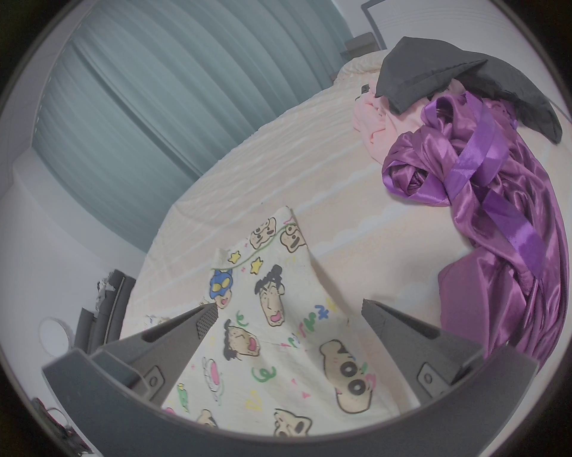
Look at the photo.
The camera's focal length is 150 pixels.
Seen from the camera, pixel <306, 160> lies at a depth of 11.3 in.
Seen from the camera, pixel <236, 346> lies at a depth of 5.3 in.
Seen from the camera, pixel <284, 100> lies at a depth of 37.5 in.
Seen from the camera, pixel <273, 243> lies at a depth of 7.5 in.
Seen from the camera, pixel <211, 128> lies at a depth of 39.2 in.
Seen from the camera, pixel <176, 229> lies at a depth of 21.7 in.
